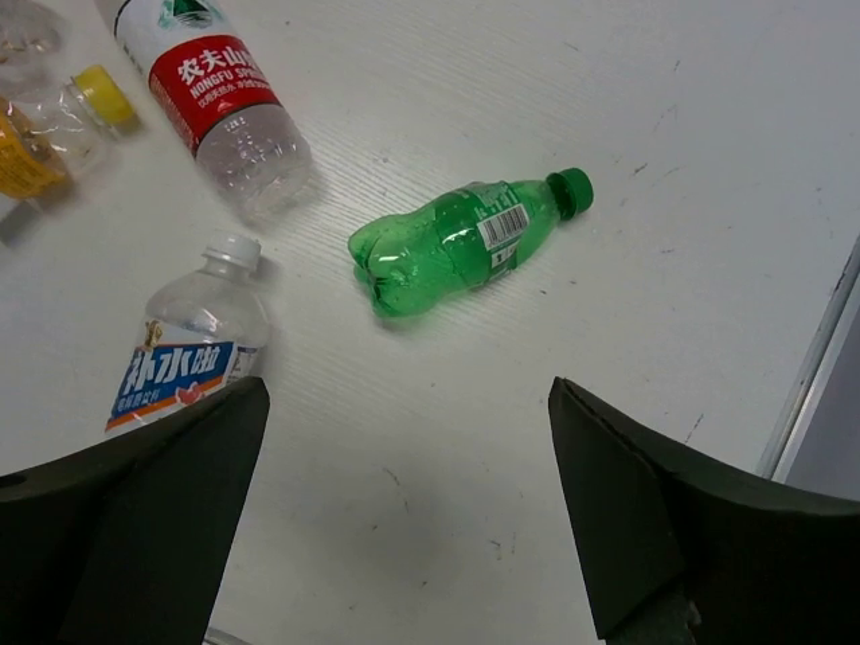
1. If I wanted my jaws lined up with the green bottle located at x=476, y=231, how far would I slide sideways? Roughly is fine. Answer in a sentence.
Centering the tool tip on the green bottle located at x=476, y=231 calls for a sideways translation of 3 cm to the right.
